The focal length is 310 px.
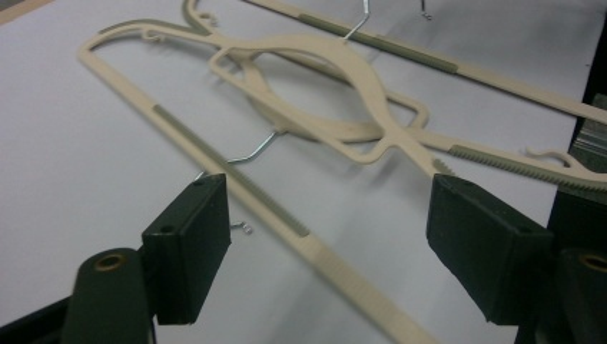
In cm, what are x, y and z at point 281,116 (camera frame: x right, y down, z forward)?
(-1.6, -3.9, 22.1)

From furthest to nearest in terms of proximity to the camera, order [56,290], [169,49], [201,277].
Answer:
[169,49], [56,290], [201,277]

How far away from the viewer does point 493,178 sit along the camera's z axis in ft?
0.607

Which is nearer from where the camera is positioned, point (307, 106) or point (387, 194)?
point (387, 194)

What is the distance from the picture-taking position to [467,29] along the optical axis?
0.898 ft

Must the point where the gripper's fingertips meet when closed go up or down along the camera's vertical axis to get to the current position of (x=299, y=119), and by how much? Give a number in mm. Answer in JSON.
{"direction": "up", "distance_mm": 44}

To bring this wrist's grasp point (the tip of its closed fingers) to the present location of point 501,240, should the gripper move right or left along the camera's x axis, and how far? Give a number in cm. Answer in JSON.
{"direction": "right", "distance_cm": 3.5}

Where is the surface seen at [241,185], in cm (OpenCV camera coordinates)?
(-3.9, 0.8, 19.2)

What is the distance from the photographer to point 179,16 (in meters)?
0.310

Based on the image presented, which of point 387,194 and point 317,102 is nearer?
point 387,194

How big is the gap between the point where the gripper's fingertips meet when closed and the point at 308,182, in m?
0.078

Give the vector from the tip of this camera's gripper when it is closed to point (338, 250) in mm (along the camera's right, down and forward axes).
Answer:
(9, 34, 52)

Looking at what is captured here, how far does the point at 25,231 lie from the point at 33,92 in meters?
0.138

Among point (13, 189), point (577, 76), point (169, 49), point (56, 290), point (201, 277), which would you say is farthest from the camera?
point (169, 49)

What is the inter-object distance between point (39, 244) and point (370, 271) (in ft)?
0.612

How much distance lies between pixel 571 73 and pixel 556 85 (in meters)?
0.020

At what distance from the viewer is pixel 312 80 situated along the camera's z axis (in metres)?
0.244

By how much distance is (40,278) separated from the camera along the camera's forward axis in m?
0.165

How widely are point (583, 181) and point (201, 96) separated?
0.256 meters

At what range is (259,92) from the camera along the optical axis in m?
0.237

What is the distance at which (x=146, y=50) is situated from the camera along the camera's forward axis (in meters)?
0.280

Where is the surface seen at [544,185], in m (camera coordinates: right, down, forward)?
(0.141, 0.008, 0.180)

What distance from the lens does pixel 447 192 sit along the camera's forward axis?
91 mm

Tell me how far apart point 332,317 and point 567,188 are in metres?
0.154

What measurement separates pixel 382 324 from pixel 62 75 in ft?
1.033

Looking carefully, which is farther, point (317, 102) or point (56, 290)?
point (317, 102)

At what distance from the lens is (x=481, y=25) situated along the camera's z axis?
0.907 ft
